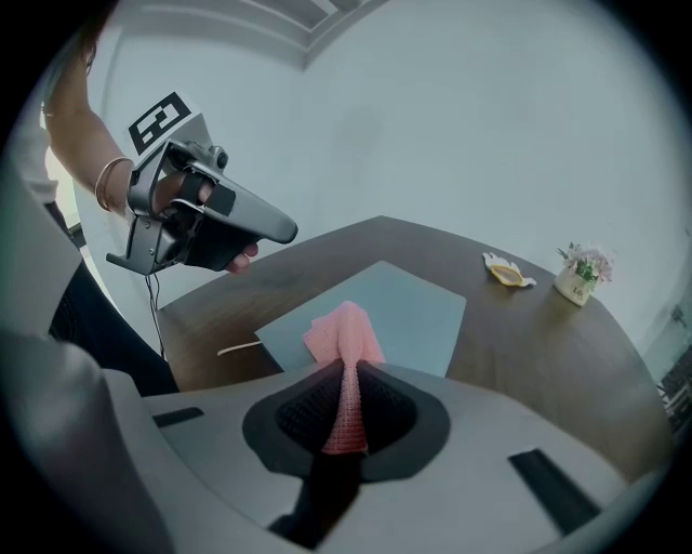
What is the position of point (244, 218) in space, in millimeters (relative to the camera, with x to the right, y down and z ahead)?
(-80, -46, 109)

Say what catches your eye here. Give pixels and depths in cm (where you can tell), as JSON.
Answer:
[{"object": "pink cloth", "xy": [343, 330], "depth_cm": 12.4}, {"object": "counter", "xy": [541, 358]}, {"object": "grey-blue notebook", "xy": [416, 308], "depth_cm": 18.9}]

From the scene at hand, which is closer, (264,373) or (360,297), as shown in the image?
(264,373)

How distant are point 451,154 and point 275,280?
29.31 inches

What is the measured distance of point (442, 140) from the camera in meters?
0.475

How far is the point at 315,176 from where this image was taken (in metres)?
0.813

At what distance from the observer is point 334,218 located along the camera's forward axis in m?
0.887

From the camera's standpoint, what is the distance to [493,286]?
10.62 inches

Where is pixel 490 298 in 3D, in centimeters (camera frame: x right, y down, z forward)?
(24.9, 3.6, 23.4)

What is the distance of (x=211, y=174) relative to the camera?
0.297ft

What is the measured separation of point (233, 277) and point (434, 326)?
300 millimetres

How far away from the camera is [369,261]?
0.315 metres

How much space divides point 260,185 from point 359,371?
2.856 ft

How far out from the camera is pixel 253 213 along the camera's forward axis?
0.369ft

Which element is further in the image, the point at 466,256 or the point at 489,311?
the point at 466,256

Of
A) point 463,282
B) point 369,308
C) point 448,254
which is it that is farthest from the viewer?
point 448,254

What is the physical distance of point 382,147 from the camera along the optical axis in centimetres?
60.7

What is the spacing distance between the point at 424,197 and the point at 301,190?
0.625 meters
